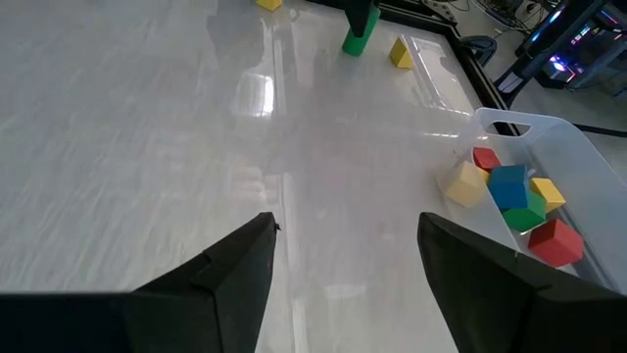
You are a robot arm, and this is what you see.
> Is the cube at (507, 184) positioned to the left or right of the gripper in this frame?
From what I can see, right.
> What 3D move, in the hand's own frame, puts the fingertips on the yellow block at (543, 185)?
Go 23.6 centimeters to the right, 7.3 centimeters down and 21.9 centimeters forward.
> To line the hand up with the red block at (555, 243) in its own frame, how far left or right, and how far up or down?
To center the red block at (555, 243) on the tool axis, the gripper moves 22.0 centimeters to the right and 11.0 centimeters down.
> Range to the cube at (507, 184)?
Approximately 30.6 centimeters.
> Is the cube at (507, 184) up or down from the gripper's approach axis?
To aim directly at the cube at (507, 184), the end effector must shift, in its own frame, down.
